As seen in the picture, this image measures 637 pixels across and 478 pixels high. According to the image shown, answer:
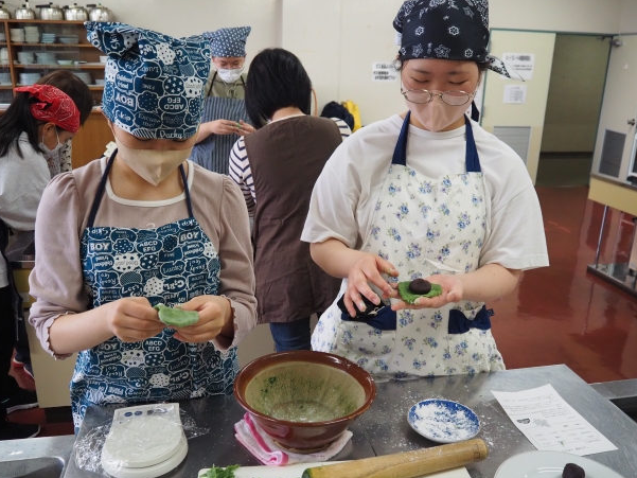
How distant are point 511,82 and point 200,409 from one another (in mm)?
7653

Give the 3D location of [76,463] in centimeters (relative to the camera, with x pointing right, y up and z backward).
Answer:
(-53, -49, -114)

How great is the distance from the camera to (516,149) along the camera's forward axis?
26.7 feet

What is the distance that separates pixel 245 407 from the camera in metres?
1.11

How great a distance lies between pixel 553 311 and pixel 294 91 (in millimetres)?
3235

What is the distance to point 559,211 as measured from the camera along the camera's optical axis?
733 centimetres

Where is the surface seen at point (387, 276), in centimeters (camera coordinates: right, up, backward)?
(20, -11, -149)

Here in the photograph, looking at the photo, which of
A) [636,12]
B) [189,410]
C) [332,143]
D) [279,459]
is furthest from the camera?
[636,12]

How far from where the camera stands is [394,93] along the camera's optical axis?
7.08 metres

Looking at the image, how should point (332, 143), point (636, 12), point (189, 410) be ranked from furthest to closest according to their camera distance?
point (636, 12), point (332, 143), point (189, 410)

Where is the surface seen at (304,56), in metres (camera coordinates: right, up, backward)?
(-0.18, 2.32, -6.66)

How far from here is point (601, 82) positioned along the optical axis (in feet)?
33.4

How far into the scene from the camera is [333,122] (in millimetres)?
2350

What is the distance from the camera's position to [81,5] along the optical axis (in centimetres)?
676

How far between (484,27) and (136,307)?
1.13 m

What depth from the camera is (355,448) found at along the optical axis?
121cm

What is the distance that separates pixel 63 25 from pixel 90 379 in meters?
6.65

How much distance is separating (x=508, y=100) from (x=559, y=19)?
1.35m

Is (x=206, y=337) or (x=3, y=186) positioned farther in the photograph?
(x=3, y=186)

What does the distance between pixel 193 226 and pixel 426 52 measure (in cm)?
74

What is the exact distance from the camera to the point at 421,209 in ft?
4.83

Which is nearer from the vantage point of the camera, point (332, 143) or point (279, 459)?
point (279, 459)

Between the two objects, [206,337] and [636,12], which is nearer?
[206,337]
